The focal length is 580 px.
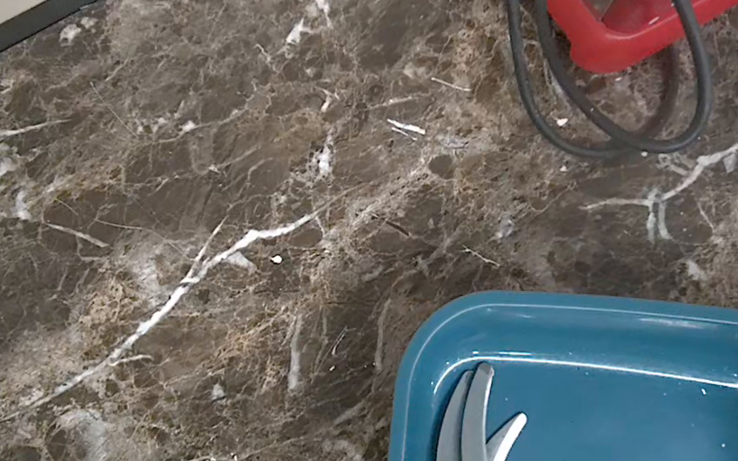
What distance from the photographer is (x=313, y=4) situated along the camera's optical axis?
415 mm

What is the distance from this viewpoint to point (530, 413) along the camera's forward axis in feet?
1.119

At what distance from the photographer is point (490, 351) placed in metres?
0.347

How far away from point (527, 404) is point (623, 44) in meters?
0.216

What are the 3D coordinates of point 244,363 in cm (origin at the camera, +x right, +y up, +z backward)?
(-7.6, -7.6, -35.3)

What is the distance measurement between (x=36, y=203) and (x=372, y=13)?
254mm

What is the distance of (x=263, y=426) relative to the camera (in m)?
0.344

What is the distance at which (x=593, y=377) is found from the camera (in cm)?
34.6

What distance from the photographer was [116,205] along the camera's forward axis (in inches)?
14.91

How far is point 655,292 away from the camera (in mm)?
362

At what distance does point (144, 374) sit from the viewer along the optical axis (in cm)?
35.2

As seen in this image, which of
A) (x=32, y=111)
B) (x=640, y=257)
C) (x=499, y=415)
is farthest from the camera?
(x=32, y=111)

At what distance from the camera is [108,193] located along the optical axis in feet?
1.250

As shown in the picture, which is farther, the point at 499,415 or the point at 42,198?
the point at 42,198

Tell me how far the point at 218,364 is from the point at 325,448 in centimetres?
8.0

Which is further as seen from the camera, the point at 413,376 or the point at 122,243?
the point at 122,243

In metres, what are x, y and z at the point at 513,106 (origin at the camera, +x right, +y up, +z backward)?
(0.097, 0.077, -0.395)

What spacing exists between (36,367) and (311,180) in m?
0.199

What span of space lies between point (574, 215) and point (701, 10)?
0.149 m

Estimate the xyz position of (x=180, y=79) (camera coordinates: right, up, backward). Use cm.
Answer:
(-12.9, 9.6, -40.1)

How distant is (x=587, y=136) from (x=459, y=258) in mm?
117

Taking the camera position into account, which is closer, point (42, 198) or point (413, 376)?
point (413, 376)

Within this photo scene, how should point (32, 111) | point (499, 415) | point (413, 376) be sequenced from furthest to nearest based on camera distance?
point (32, 111) → point (499, 415) → point (413, 376)
